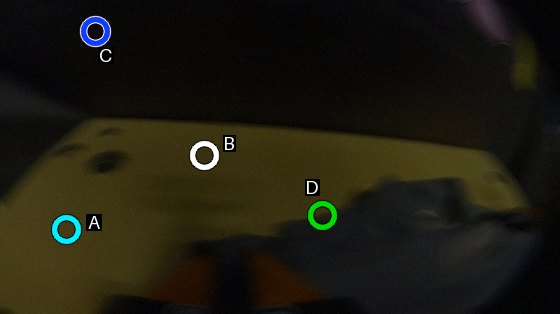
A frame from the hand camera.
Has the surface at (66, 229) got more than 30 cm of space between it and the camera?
No
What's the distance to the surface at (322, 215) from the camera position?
21.7 cm
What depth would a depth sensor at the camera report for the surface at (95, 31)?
15.3 cm
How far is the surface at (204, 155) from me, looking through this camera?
26.7 cm
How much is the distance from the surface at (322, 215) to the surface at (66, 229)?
28.0 cm
